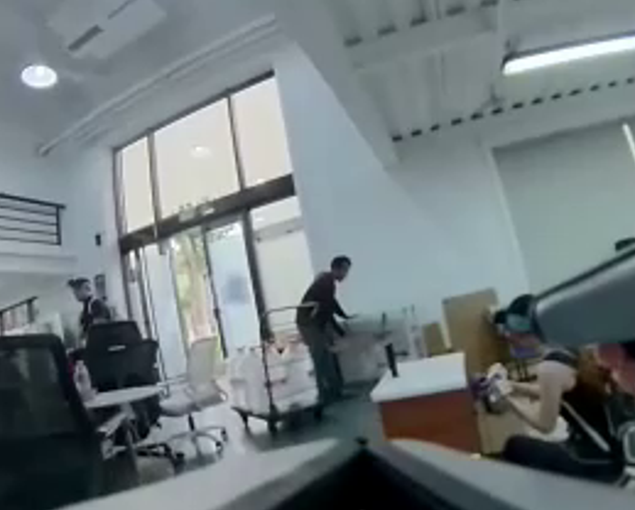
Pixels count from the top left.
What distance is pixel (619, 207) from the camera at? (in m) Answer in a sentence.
Pixel (619, 207) has a depth from the camera of 3.545 m.

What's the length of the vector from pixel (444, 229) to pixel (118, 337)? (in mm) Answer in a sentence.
Measured in 3D, the distance from pixel (444, 229) to pixel (118, 337) is 3458 mm.

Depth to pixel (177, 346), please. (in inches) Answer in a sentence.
Pixel (177, 346) is at a depth of 203.8 in.

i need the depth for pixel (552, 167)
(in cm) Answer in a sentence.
Looking through the camera, pixel (552, 167) is about 383.2 cm away.

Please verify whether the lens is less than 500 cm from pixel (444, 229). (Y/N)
Y

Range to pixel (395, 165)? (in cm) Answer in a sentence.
The camera is separated from pixel (395, 165) by 434.6 cm.

